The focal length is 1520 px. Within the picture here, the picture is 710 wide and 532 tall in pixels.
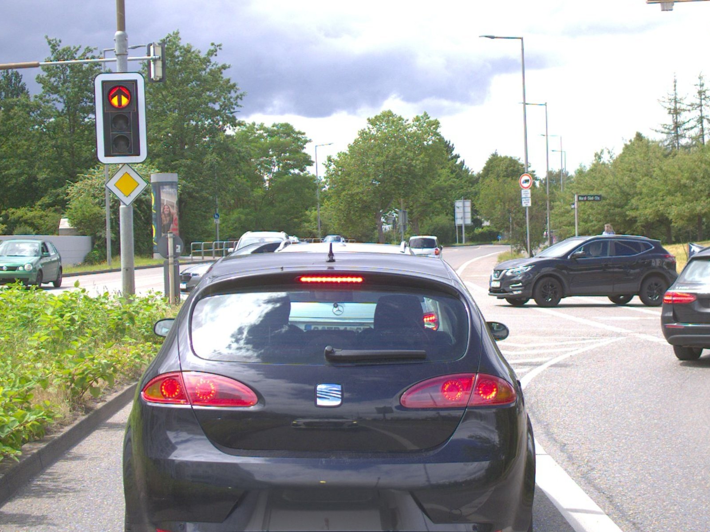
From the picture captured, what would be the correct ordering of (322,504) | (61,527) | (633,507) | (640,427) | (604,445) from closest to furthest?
(322,504), (61,527), (633,507), (604,445), (640,427)

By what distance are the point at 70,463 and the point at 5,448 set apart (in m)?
1.92

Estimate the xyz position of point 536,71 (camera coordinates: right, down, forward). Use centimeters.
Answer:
(803, -856, 6743)

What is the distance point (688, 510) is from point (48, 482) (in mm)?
3903

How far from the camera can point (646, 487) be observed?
9.42 meters

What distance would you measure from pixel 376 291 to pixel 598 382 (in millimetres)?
10682

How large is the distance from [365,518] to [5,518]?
307 cm

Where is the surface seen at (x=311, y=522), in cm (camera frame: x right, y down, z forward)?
(-17, 98, 583)

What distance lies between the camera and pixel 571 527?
8.14 metres

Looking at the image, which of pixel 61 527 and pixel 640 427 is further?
pixel 640 427

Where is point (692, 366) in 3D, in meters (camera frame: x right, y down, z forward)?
(4.11, 1.21, 18.52)

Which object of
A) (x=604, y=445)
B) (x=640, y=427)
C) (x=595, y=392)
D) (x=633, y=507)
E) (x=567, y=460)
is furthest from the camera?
(x=595, y=392)

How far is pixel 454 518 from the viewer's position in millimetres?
5809

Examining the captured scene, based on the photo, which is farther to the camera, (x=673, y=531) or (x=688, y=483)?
(x=688, y=483)

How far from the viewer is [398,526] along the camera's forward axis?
583cm

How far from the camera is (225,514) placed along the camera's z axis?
596cm

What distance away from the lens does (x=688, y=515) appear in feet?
28.2

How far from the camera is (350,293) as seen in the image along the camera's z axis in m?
6.27

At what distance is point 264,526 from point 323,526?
259mm

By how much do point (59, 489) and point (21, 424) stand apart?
1.62 ft

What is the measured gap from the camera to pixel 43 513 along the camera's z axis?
27.7ft

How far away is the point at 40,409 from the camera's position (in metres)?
10.9

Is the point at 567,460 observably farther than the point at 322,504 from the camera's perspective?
Yes
